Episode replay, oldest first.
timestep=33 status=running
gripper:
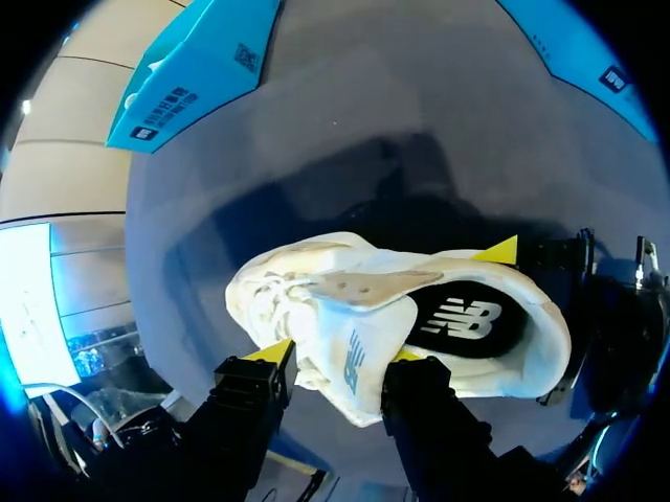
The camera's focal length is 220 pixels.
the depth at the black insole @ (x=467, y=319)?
Its depth is about 0.137 m.
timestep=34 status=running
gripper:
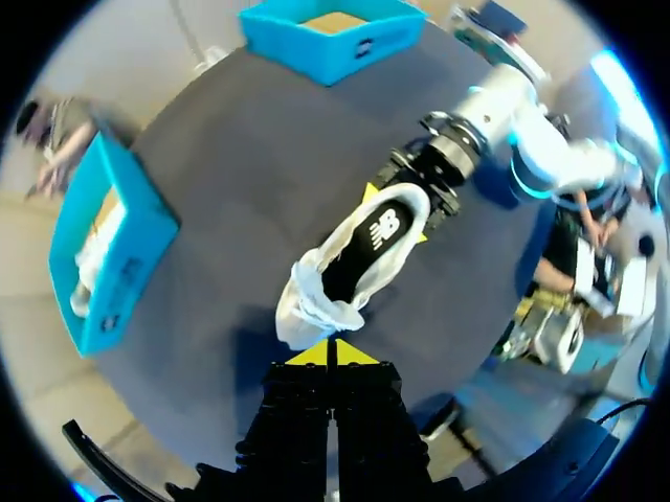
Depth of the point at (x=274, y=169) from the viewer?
0.357 m.
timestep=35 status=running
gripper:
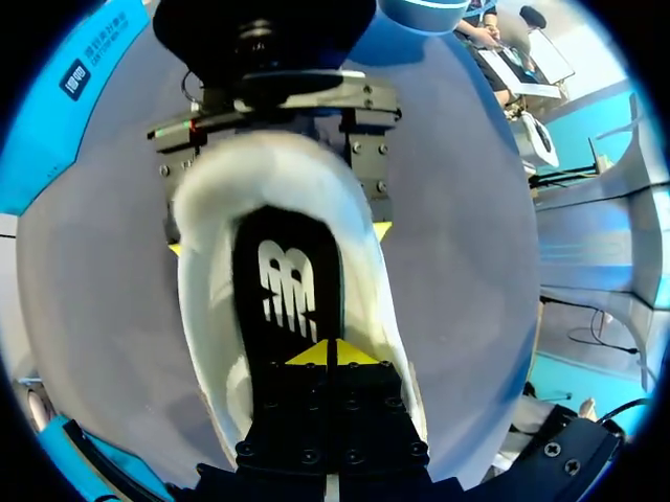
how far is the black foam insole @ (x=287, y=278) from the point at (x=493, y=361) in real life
0.283 m or so.
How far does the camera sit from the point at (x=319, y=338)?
Close to 0.118 m.
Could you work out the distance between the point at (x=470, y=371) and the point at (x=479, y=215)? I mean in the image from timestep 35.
Close to 0.183 m.
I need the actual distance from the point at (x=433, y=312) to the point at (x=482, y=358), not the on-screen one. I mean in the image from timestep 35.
Approximately 0.115 m.
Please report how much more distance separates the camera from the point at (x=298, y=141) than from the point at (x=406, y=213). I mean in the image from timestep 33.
Around 0.030 m, I think.
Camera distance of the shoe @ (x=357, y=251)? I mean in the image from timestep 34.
About 0.327 m.
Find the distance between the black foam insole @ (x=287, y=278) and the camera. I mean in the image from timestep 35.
I'd say 0.115 m.
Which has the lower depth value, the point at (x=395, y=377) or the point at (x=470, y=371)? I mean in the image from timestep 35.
The closer one is the point at (x=395, y=377).
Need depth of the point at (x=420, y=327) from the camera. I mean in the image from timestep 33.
Close to 0.154 m.
